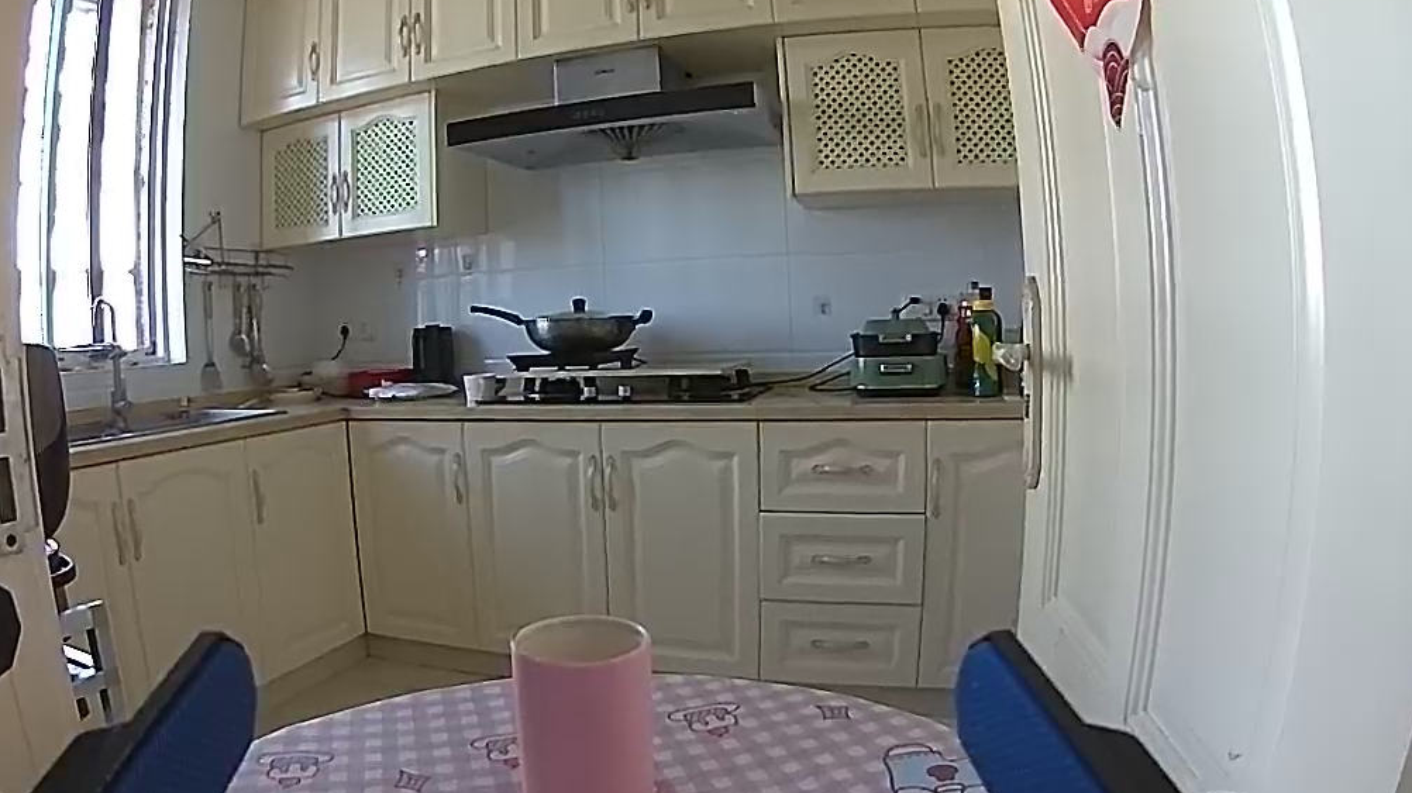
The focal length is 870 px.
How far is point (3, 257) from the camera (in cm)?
46.3
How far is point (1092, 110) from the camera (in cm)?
68.4
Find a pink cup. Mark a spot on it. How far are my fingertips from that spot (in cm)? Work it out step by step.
Where the fingertips would meet: pixel (612, 629), depth: about 12.9 cm
Pink cup: pixel (579, 669), depth: about 45.2 cm
Forward = object depth - fingertip depth = 45.2 - 12.9 = 32.3 cm
Right of the fingertips: about -1.5 cm
Down from the fingertips: about 11.4 cm
Total distance = sqrt(forward^2 + right^2 + down^2) = sqrt(32.3^2 + (-1.5)^2 + 11.4^2) = 34.3 cm
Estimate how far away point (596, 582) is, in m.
2.24
